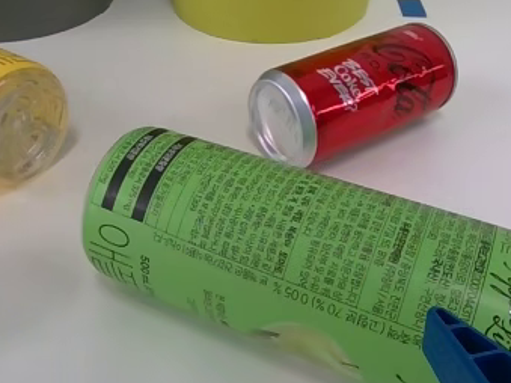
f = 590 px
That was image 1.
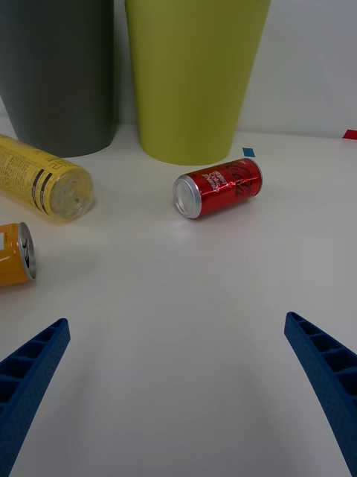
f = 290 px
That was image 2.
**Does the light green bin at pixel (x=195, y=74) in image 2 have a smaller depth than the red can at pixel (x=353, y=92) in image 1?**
no

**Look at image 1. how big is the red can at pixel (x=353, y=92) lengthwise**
approx. 116 mm

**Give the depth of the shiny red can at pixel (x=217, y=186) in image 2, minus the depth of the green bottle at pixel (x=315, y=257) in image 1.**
149 mm

